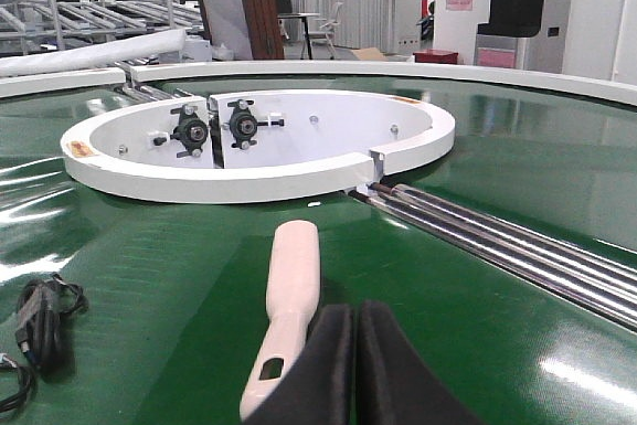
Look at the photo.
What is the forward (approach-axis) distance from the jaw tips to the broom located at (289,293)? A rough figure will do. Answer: Around 22 cm forward.
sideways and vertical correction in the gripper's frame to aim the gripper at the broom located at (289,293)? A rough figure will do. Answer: Shift 4 cm to the left and 11 cm down.
